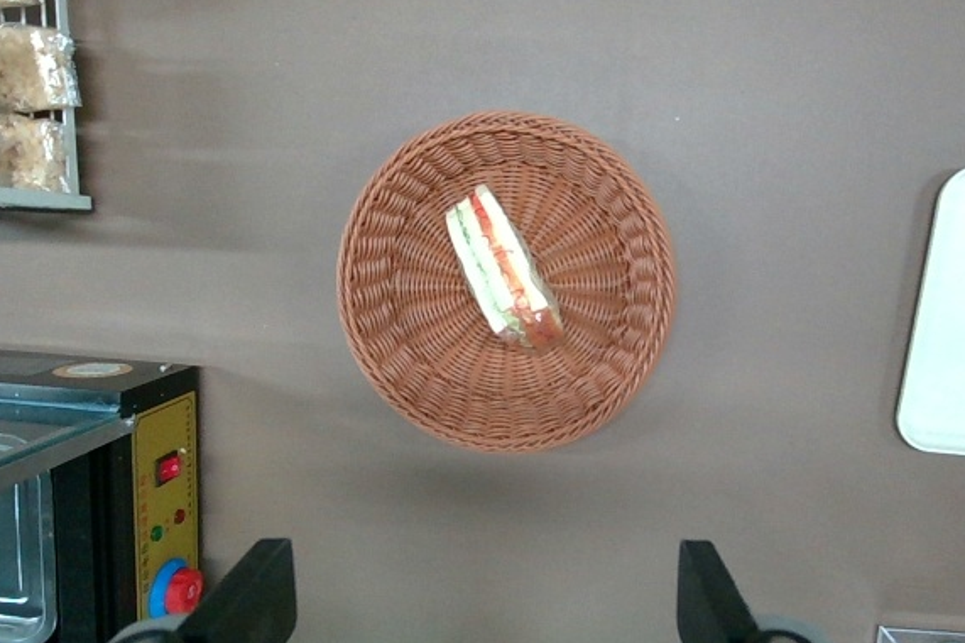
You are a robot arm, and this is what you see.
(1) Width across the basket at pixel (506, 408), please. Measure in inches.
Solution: 11.5 in.
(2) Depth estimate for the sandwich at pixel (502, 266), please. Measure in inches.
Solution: 20.3 in.
